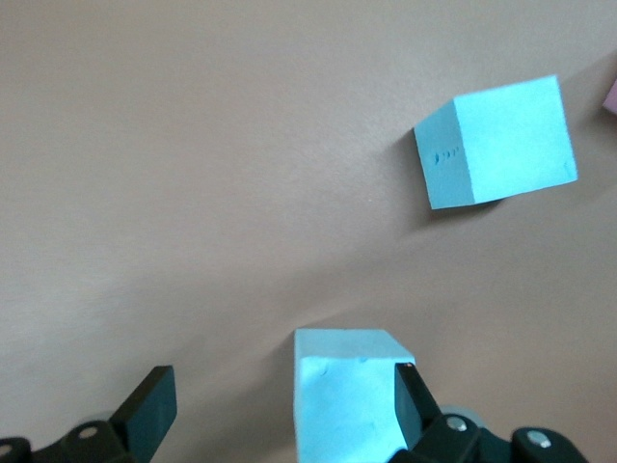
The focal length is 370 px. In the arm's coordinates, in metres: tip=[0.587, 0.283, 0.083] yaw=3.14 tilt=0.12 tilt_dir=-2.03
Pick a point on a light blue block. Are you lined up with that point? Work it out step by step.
Light blue block: at (342, 395)
Where the gripper would land: (286, 319)
Offset right in the picture ~ 0.029 m
Offset up in the picture ~ -0.027 m
Picture right, in the arm's axes = (cos(yaw), sin(yaw)) = (cos(3.14), sin(3.14)) = (-1.000, 0.002)
Picture up, in the arm's axes = (-sin(yaw), cos(yaw)) = (-0.002, -1.000)
Move = offset right * picture right + offset up * picture up = 0.029 * (-1.000, 0.002) + (-0.027) * (-0.002, -1.000) = (-0.029, 0.027) m
New position = tip + move = (0.587, 0.283) + (-0.029, 0.027) = (0.558, 0.310) m
Length of the move = sqrt((-0.029)**2 + 0.027**2) = 0.040 m
Lined up (within 0.02 m)? 0.040 >= 0.02, so no
